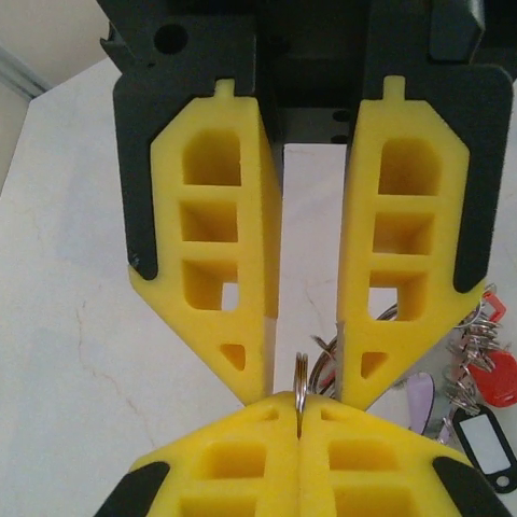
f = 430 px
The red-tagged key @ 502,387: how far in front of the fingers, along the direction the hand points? 103 mm.
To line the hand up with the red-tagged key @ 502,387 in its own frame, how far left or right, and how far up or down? Right by 108 mm and down by 87 mm.
